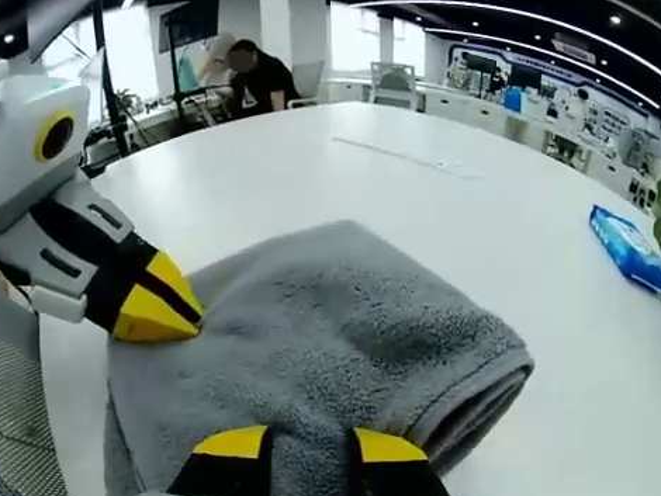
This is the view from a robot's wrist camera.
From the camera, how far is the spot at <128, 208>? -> 36.0 cm
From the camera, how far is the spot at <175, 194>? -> 38.6 cm
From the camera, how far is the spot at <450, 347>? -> 10.7 cm
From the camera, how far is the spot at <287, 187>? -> 38.2 cm
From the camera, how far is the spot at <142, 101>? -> 245.8 cm
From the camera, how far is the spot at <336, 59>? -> 465.0 cm
